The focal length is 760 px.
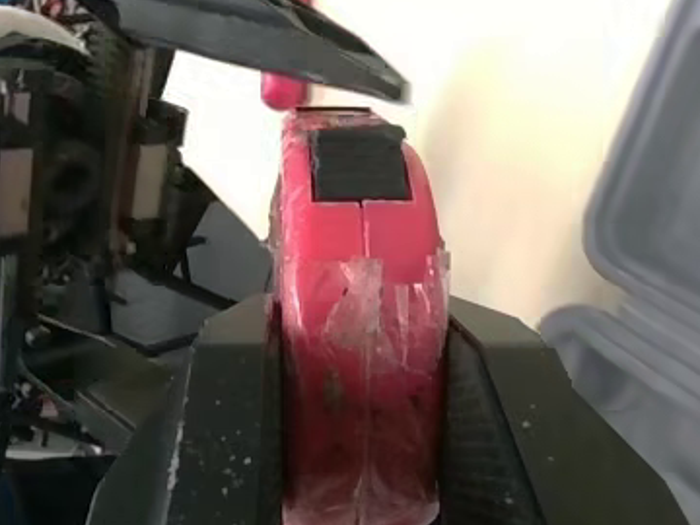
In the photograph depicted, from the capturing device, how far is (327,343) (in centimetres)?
7.7

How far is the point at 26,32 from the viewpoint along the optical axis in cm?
16.0

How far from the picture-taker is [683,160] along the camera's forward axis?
0.618 ft

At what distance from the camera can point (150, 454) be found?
64 millimetres

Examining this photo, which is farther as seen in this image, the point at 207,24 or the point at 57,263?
the point at 57,263

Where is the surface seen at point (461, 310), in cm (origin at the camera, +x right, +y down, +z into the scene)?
(1.3, 0.6, 9.0)

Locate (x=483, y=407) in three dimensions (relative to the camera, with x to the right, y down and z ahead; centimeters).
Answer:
(1.2, 1.3, 7.1)

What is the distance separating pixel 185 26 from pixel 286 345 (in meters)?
0.09

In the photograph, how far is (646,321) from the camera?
7.18 inches

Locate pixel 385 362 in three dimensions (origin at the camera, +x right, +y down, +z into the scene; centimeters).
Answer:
(0.4, 1.0, 7.8)

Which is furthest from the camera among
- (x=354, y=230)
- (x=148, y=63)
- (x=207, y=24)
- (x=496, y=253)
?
(x=496, y=253)

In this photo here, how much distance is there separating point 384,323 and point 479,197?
0.628 feet

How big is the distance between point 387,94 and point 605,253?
8.8 cm

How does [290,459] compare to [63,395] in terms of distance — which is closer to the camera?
[290,459]

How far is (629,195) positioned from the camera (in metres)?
0.19

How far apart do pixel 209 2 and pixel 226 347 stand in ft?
0.27

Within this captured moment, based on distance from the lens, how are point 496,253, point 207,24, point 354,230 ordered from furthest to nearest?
1. point 496,253
2. point 207,24
3. point 354,230

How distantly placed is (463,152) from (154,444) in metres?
0.22

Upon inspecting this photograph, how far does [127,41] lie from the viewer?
15.4cm

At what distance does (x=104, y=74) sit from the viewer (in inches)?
6.39

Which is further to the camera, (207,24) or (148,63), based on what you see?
(148,63)

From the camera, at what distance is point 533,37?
0.25 meters

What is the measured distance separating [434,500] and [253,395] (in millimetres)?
28
